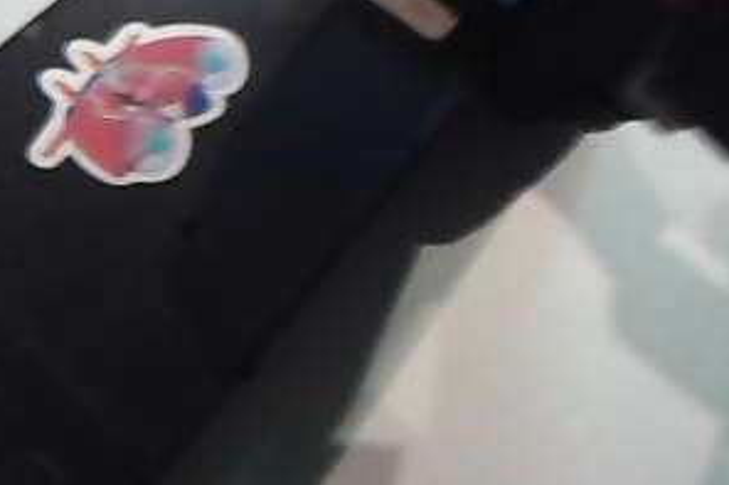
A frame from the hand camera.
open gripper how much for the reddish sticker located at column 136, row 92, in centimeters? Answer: 3.4 centimeters
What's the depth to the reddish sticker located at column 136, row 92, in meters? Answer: 0.218 meters
